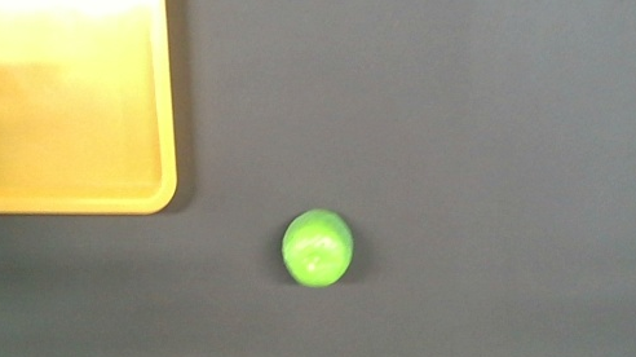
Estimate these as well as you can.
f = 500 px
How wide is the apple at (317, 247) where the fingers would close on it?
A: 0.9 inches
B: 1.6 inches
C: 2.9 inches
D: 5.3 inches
C
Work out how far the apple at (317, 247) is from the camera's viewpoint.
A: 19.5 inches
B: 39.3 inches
A
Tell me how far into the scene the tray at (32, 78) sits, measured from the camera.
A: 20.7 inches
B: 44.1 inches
A
